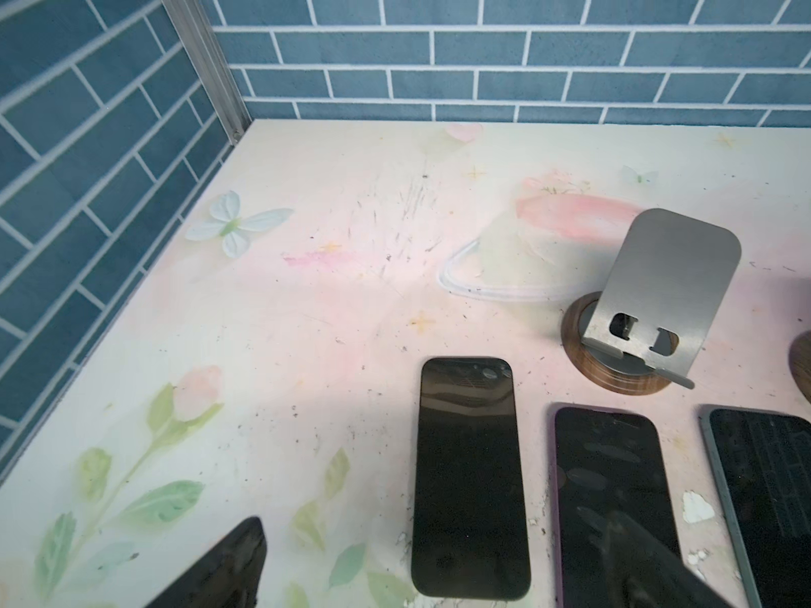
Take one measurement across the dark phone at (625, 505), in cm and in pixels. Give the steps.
Actual size ≈ 7.3 cm
Edges: (557, 509), (670, 503)
Size in the image = sqrt((670 - 557)^2 + (509 - 503)^2) = 113 px
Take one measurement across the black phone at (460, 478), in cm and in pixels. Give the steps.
Actual size ≈ 7.3 cm
Edges: (415, 478), (521, 478)
Size in the image = 521 - 415 = 106 px
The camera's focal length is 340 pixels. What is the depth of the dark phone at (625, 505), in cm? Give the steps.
Distance from the camera = focal length * actual size / size in the image = 340 * 7.3 / 113 = 22.0 cm
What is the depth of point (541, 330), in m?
0.301
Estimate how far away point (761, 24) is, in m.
0.407
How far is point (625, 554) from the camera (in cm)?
8.2
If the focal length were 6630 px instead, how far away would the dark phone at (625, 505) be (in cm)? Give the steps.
Distance from the camera = focal length * actual size / size in the image = 6630 * 7.3 / 113 = 428.3 cm
